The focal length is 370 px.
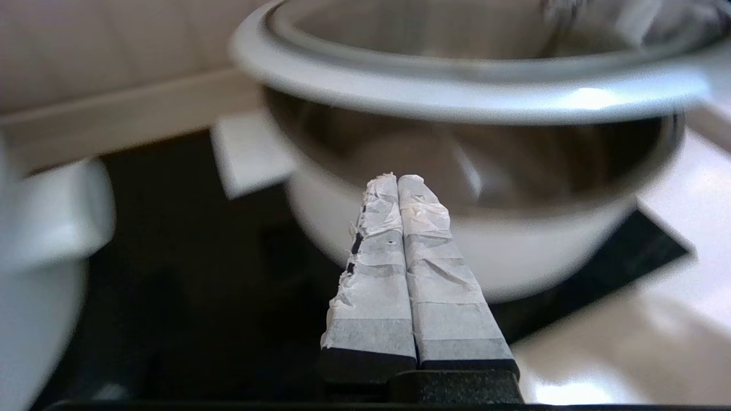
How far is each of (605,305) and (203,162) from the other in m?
0.42

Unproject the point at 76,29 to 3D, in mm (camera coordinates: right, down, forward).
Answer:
(-288, -180, 364)

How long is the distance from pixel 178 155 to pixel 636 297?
0.48m

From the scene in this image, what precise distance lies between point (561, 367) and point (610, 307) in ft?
0.27

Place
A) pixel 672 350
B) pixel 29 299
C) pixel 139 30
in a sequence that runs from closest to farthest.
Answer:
pixel 29 299 < pixel 672 350 < pixel 139 30

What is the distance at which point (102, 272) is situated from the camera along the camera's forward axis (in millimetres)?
310

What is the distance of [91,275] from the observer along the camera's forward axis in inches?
12.10

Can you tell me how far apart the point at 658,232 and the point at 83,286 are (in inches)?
21.31

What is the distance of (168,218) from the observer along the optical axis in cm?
34.7

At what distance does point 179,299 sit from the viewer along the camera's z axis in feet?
0.98

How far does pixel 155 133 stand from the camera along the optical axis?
42.2cm

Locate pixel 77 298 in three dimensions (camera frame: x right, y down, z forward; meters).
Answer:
(-0.227, 0.069, 0.289)

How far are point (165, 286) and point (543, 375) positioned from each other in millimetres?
308

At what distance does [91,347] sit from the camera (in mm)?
271

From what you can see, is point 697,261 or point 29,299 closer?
point 29,299

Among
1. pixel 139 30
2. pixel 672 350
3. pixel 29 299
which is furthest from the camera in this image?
pixel 139 30

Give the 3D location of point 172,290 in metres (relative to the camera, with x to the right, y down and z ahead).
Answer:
(-0.159, 0.066, 0.303)

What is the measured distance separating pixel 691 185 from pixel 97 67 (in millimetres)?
675

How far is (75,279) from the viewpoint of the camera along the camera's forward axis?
0.947ft

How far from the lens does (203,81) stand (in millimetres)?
443

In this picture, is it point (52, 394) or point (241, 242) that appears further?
point (241, 242)

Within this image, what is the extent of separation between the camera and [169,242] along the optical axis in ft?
1.09

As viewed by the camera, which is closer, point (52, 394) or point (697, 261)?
point (52, 394)
